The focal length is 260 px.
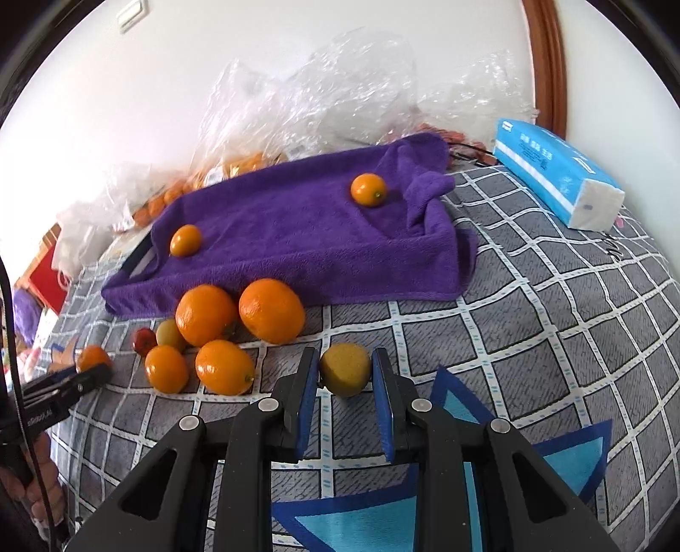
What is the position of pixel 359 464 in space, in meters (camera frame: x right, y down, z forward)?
(0.006, 0.078, 0.097)

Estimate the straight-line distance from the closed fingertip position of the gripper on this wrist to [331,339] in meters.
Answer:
0.02

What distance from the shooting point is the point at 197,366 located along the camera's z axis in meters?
0.13

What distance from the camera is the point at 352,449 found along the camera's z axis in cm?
10.3

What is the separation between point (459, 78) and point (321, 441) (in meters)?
0.54

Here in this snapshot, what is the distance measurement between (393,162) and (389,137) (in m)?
0.08

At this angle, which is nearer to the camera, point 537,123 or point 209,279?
point 209,279

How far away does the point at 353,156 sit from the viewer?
288 millimetres

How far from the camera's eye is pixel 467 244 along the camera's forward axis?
162 mm

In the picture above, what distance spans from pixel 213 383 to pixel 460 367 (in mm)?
130

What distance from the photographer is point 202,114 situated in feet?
1.21

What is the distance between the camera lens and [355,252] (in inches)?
5.74

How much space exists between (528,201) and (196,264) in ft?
1.06

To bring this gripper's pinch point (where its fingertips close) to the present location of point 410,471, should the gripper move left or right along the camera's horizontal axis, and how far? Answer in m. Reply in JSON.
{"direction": "right", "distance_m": 0.027}

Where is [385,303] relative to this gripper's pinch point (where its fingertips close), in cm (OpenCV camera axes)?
(2.3, -2.8, 2.9)

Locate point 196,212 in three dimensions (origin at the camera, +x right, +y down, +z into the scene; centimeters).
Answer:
(-20.9, -10.8, 31.4)

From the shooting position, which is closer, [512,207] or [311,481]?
[311,481]

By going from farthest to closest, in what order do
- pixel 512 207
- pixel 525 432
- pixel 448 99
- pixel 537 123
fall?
pixel 537 123 > pixel 448 99 > pixel 512 207 > pixel 525 432

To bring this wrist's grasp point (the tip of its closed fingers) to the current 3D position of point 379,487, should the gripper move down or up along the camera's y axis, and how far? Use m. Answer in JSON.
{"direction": "down", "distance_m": 0.048}

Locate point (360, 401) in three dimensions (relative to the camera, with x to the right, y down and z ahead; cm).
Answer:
(0.7, 5.6, 12.1)

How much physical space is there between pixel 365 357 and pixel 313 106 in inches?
13.32

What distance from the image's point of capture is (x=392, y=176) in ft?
0.84

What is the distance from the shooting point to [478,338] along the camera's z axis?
0.13 metres

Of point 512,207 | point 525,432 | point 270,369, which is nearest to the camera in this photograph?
point 525,432

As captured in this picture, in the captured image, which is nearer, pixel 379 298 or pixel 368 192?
pixel 379 298

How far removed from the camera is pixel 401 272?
0.483 feet

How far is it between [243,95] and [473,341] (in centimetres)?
45.1
